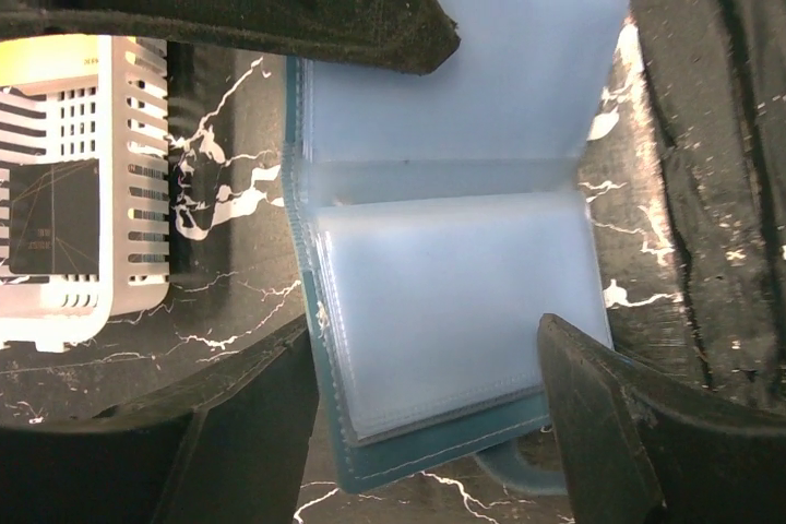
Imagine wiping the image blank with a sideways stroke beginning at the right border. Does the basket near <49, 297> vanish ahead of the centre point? no
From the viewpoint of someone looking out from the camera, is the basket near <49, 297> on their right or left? left
